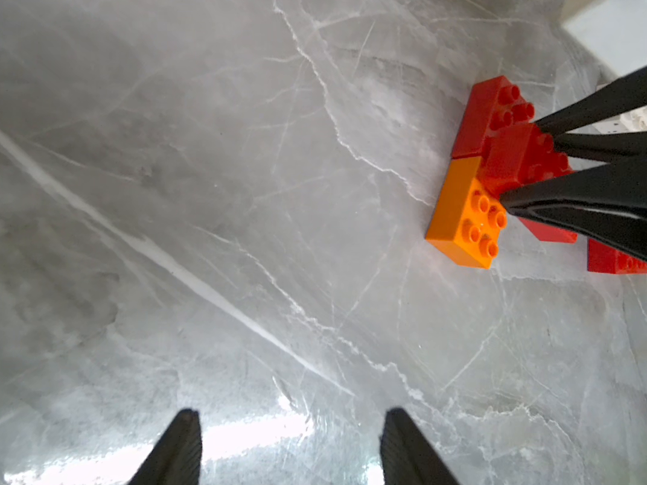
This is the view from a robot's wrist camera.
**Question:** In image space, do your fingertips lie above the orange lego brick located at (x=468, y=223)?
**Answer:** No.

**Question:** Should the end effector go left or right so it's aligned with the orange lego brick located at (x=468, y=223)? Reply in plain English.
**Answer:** Relative to the gripper, the orange lego brick located at (x=468, y=223) is on the right.

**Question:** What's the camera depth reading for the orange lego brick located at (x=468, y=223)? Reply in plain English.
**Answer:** The depth at the orange lego brick located at (x=468, y=223) is 0.207 meters.

